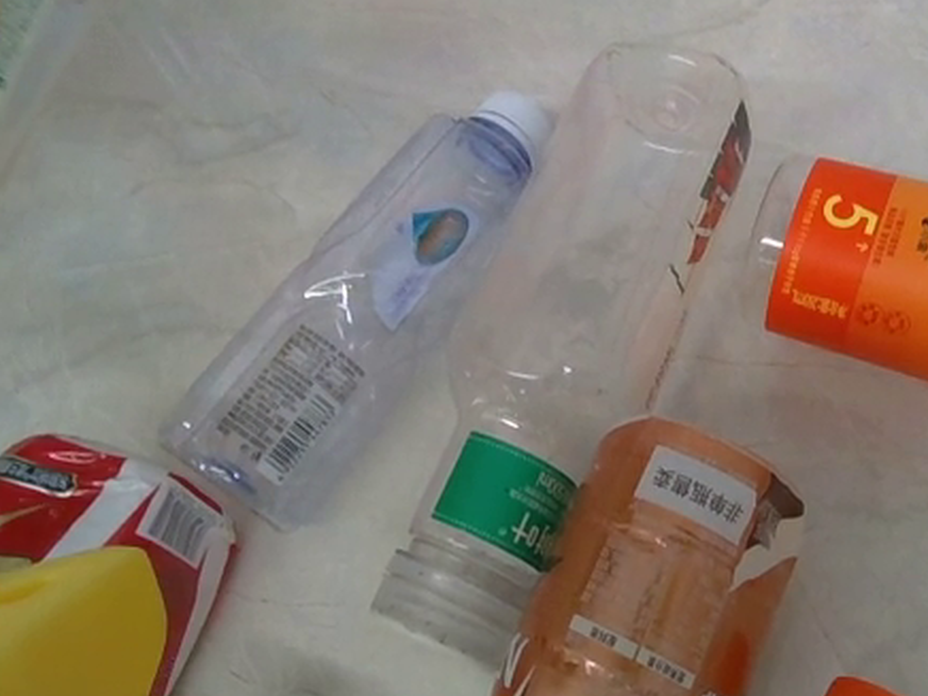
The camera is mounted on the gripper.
Across the image, toward the red-labelled bottle at (64, 524), which way does the orange-labelled bottle at (926, 282) need to go? Left or right?
=> left
Hey, can you tell whether the gripper is left or right of the blue-capped bottle at (362, 324) in this picture?
=> right
To get to the brown-labelled bottle at (628, 609), what vertical direction in the photo does the blue-capped bottle at (362, 324) need to move in?
=> down
Which way does the red-labelled bottle at (64, 524) have to go in the picture to reach the orange-labelled bottle at (926, 282)? Up or down?
=> up
With respect to the brown-labelled bottle at (628, 609), is the blue-capped bottle at (362, 324) on the right or the left as seen in the photo?
=> left
